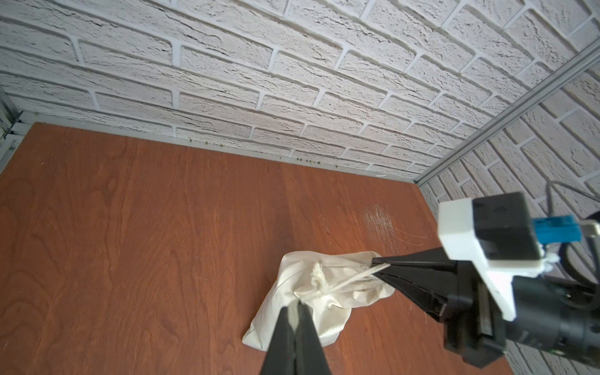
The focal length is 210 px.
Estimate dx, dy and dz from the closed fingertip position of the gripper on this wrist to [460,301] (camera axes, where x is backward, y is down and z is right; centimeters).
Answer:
(-8.3, 3.5, 14.0)

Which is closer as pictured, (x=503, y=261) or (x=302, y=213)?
(x=503, y=261)

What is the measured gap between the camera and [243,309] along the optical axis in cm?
38.6

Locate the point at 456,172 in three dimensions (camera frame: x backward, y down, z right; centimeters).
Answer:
(-78.4, -7.4, 59.8)

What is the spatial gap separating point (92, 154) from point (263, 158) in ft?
1.195

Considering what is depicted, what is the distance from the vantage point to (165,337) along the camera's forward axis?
32.4 centimetres

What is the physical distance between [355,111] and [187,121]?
42.4 centimetres

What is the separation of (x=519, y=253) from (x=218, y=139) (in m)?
0.574

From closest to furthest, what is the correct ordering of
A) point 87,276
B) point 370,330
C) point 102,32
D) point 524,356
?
point 87,276
point 102,32
point 370,330
point 524,356

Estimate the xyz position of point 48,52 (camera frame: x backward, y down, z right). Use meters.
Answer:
(-0.353, -0.223, -0.413)

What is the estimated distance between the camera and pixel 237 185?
0.510m

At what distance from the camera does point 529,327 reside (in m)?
0.167

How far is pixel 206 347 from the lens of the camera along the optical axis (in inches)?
13.28

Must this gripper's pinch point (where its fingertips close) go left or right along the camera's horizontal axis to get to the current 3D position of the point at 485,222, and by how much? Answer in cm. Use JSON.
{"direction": "right", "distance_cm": 12.0}

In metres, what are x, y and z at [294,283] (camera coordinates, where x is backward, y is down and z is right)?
(-0.281, 0.112, -0.001)

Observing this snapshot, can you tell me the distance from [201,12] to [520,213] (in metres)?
0.462

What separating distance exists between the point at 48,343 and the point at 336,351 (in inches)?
17.37

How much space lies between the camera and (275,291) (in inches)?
11.55

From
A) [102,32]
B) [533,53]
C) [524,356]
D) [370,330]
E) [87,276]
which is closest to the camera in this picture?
[87,276]

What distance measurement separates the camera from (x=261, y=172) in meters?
0.559

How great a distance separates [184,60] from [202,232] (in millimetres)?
310

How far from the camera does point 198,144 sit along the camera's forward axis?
0.542 metres

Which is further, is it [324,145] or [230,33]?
[324,145]

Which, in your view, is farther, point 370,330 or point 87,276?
point 370,330

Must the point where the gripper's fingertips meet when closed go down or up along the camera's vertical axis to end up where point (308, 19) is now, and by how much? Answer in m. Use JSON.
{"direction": "up", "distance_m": 0.342}

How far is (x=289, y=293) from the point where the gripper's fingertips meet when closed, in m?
0.198

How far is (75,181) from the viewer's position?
379 mm
